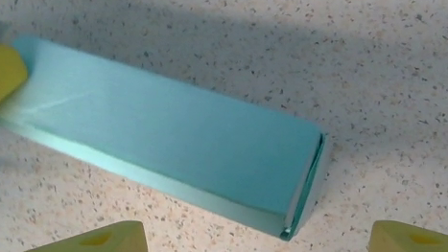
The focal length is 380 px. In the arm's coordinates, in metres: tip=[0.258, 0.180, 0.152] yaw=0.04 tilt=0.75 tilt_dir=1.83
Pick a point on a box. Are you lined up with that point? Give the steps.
Box: pixel (165, 136)
Where the gripper would land if it went straight down: (275, 231)
Error right in the picture ≈ -0.041 m
Error up in the picture ≈ 0.033 m
Picture right, in the arm's axes = (cos(yaw), sin(yaw)) = (cos(0.04), sin(0.04)) = (0.999, 0.040)
Picture up, in the arm's axes = (-sin(yaw), cos(yaw)) = (-0.040, 0.999)
Move = error right × picture right + error up × picture up = -0.041 × (0.999, 0.040) + 0.033 × (-0.040, 0.999) = (-0.042, 0.031) m
New position = tip + move = (0.258, 0.180) + (-0.042, 0.031) = (0.216, 0.211) m
Distance to move = √((-0.042)² + 0.031²) = 0.052 m
Lined up (within 0.02 m)? 0.052 ≥ 0.02, so no
